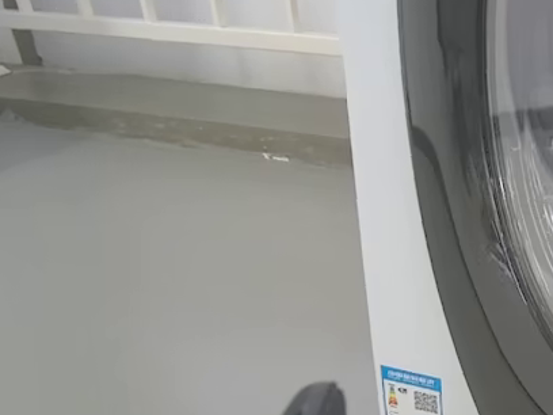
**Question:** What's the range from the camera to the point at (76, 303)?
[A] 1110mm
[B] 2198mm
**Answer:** A

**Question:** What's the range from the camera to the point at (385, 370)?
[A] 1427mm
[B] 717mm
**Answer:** B

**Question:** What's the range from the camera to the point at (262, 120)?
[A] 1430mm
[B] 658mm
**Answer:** A

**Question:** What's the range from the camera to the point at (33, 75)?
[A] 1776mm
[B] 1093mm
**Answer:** A

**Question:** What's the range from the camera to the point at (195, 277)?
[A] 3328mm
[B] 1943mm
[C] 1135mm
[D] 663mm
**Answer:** C

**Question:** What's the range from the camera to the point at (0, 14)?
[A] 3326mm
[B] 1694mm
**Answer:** B

